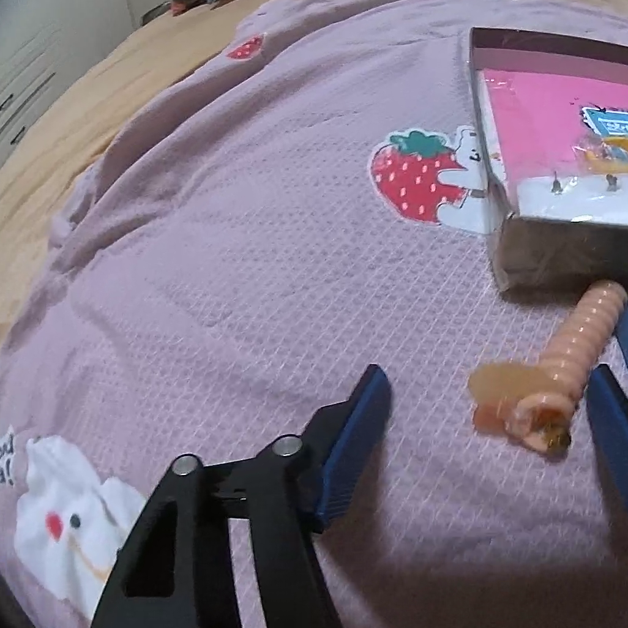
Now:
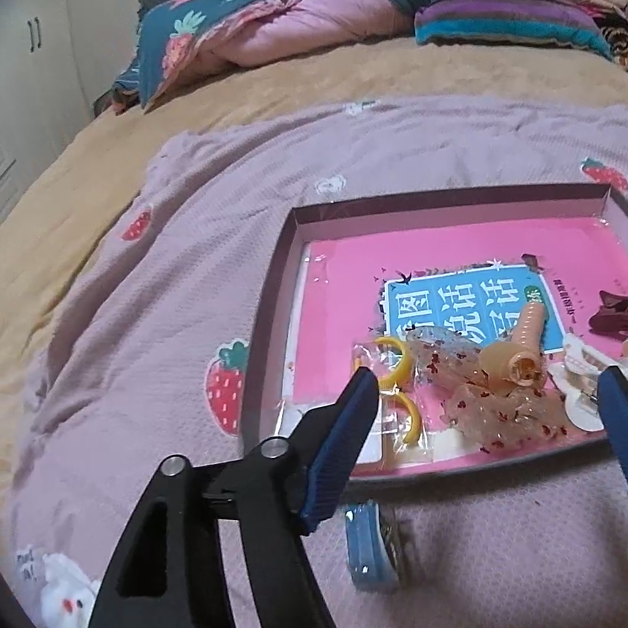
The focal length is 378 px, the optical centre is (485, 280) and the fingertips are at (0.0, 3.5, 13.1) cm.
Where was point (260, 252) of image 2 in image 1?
[426, 67]
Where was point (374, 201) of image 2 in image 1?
[560, 39]
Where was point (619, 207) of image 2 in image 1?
out of view
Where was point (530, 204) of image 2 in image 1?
out of view
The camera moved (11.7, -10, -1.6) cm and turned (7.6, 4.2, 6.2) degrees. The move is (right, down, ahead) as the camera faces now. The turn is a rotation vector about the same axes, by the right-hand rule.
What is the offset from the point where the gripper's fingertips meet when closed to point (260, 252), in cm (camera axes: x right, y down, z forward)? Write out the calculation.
Same point in image 1: (426, 67)
Lens distortion: too large to triangulate
Depth ≈ 29.3 cm
Right of the camera ≈ -20.0 cm
Down from the camera ≈ -2.5 cm
From the fingertips = (right, down, depth) - fingertips = (-20.0, -2.5, 29.3) - (0.0, 3.5, 13.1) = (-20.0, -6.0, 16.2) cm
Between the fingers? no
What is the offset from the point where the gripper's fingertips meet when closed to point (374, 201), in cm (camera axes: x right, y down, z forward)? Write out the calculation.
Same point in image 1: (560, 39)
Lens distortion: too large to triangulate
Depth ≈ 31.1 cm
Right of the camera ≈ -9.5 cm
Down from the camera ≈ -6.9 cm
From the fingertips = (right, down, depth) - fingertips = (-9.5, -6.9, 31.1) - (0.0, 3.5, 13.1) = (-9.5, -10.4, 18.0) cm
Between the fingers? no
